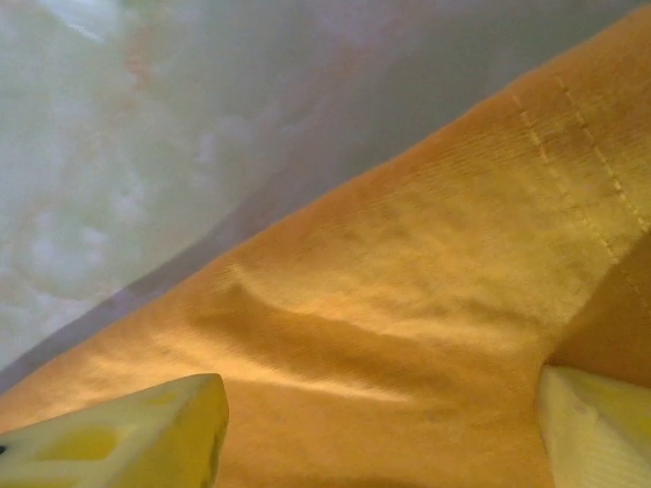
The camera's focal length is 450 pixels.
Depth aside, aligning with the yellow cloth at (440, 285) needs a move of 0.011 m to the right and 0.023 m up.
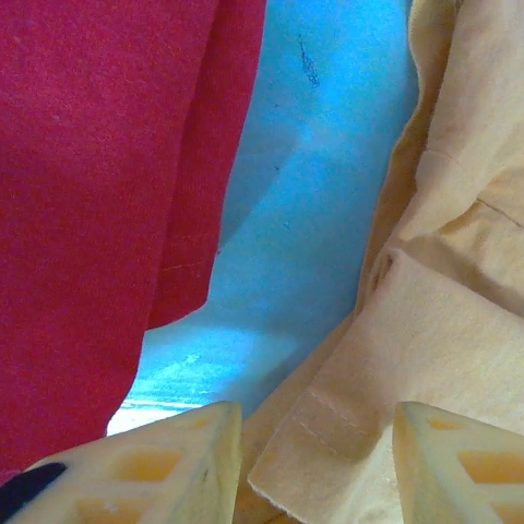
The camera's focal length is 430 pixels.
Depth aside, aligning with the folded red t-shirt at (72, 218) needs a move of 0.038 m to the left and 0.046 m up.
